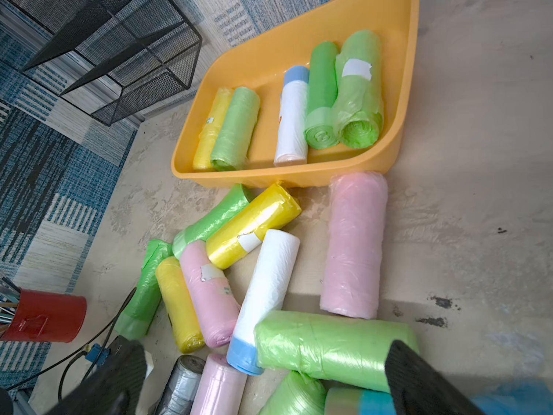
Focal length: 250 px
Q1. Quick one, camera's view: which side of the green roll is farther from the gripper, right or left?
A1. Right.

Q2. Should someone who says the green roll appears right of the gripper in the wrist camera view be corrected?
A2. No.

